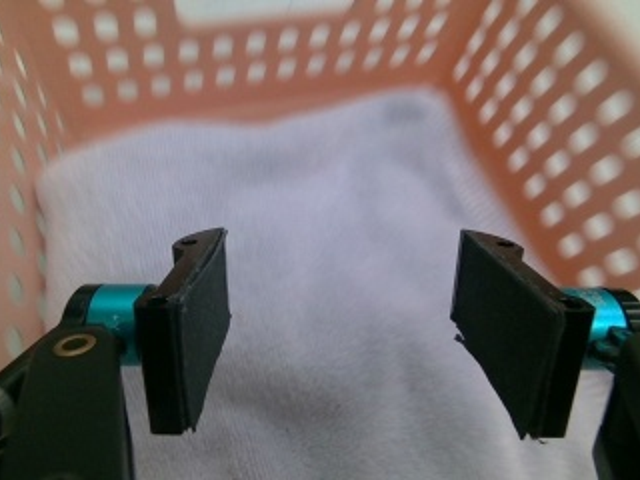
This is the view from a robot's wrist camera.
| measured depth of point <83, 93> | 19.1cm |
| point <3, 307> or point <101, 241> farther away | point <101, 241> |
| point <449, 377> z distance from camera | 18.2cm |
| point <321, 325> distance from viewpoint | 18.6cm |
| depth difference (point <329, 169> farther than point <33, 157>) | 5.0cm |
